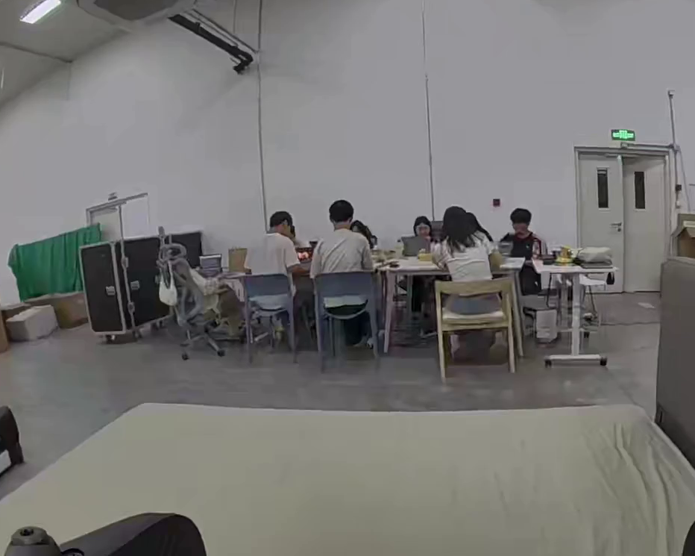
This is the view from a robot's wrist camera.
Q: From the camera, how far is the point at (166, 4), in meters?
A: 3.155m
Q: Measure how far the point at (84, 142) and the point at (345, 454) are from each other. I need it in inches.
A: 342.6in
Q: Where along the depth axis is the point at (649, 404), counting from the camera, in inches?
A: 79.7in
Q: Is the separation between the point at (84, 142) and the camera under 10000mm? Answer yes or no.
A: yes
